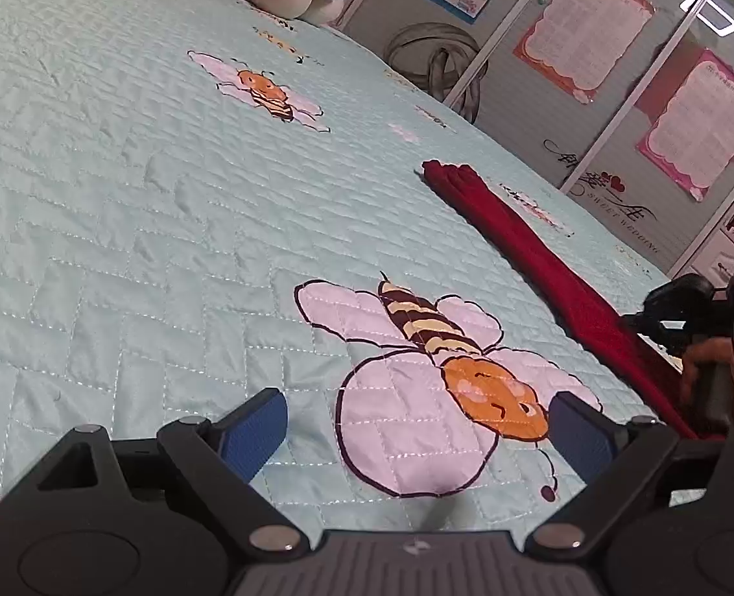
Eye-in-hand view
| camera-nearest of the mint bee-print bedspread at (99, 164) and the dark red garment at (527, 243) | mint bee-print bedspread |
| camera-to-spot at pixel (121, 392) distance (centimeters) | 12.0 |
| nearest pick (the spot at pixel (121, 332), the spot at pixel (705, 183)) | spot at pixel (121, 332) |
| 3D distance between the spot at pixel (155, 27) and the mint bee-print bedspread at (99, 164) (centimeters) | 31.5 |
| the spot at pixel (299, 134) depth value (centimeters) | 37.3 |
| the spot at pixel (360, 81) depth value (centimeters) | 80.1 |
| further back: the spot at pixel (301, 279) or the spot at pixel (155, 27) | spot at pixel (155, 27) |
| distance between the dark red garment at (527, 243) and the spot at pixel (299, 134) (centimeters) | 24.8 |
